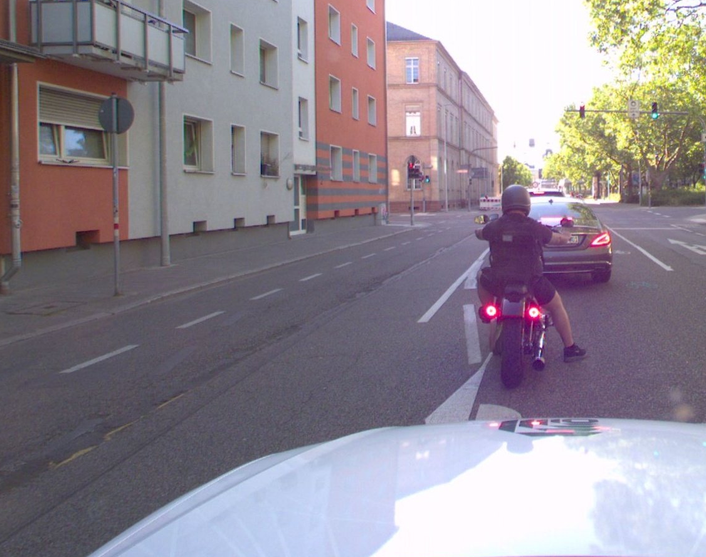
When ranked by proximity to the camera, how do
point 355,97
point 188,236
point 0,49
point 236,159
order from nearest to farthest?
point 0,49
point 188,236
point 236,159
point 355,97

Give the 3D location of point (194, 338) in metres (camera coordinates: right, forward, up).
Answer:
(-1.62, 7.89, -0.61)

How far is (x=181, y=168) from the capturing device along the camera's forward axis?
51.7 ft

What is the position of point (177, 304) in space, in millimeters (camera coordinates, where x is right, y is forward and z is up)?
(-2430, 10591, -317)

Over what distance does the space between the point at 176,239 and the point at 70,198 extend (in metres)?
3.48

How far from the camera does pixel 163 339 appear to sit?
8.04 metres

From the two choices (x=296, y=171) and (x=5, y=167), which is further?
(x=296, y=171)

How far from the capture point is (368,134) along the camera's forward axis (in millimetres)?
29172

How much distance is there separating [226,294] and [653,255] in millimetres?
8837

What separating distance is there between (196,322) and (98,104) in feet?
22.6

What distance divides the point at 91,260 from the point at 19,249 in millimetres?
1911

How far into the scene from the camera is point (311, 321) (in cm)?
833

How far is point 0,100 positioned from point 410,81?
49.5 m

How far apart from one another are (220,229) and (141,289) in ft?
18.5

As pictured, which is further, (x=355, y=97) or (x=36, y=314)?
(x=355, y=97)

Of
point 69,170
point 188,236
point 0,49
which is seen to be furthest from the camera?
point 188,236

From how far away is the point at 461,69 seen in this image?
57.0 m

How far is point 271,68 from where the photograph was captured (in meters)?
20.1

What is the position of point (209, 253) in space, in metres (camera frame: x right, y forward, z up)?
(-3.34, 17.41, 0.73)

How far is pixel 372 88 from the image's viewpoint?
2949 centimetres

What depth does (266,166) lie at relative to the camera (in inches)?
765

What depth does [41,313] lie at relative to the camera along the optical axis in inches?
405

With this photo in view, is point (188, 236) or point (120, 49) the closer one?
point (120, 49)
